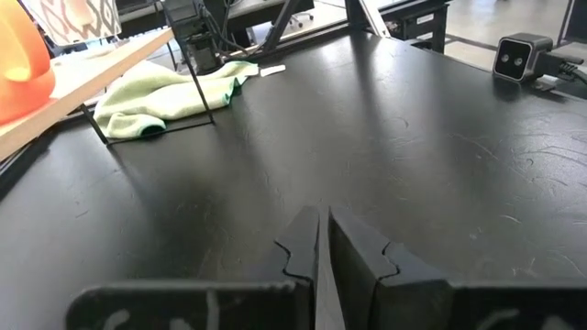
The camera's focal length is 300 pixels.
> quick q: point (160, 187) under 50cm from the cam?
yes
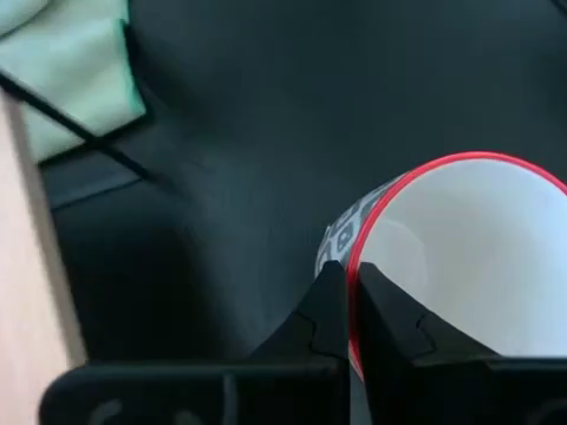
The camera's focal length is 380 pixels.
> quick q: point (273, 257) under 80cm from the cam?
yes
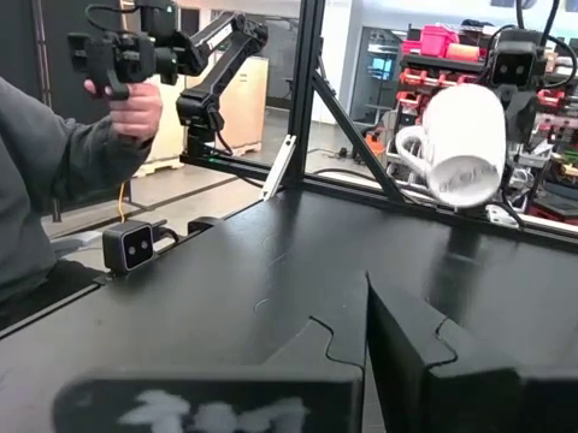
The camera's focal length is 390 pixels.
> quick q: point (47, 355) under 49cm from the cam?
yes
